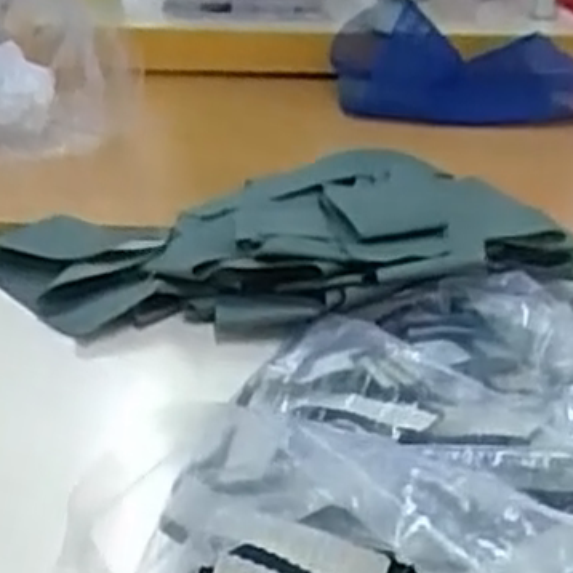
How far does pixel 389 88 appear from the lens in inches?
37.69

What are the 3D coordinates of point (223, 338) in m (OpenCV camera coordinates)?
(-0.029, 0.023, 0.506)

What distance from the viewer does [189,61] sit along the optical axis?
0.985m

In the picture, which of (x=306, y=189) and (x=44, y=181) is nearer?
(x=306, y=189)

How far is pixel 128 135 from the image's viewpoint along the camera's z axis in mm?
815

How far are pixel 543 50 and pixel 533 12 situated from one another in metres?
0.133

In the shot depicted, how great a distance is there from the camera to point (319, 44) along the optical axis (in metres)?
0.955

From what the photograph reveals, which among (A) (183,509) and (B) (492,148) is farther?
(B) (492,148)

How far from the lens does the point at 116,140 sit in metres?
0.812

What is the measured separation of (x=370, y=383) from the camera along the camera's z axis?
438 millimetres

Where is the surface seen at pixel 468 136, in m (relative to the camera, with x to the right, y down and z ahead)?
(0.140, -0.115, 0.843)

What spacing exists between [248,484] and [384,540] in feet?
0.162

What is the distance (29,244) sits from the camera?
0.559m

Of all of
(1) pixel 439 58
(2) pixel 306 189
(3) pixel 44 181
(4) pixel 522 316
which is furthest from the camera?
(1) pixel 439 58

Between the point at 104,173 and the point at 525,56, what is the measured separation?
40.9cm

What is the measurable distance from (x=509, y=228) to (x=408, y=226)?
0.050 meters

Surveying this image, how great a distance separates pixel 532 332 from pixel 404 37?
1.624 ft

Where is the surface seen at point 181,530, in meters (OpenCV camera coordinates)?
(-0.034, 0.078, 0.364)

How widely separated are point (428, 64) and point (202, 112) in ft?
0.685

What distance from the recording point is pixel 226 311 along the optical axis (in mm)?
506

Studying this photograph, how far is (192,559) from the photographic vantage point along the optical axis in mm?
357

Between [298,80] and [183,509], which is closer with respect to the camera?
[183,509]

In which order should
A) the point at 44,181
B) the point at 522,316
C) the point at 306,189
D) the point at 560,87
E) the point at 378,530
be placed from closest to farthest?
the point at 378,530 → the point at 522,316 → the point at 306,189 → the point at 44,181 → the point at 560,87
